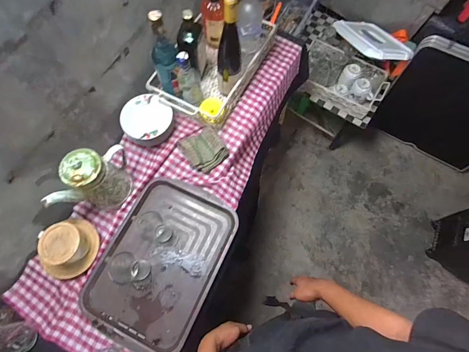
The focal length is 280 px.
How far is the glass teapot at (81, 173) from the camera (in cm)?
73.0
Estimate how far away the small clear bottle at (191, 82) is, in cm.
79.4
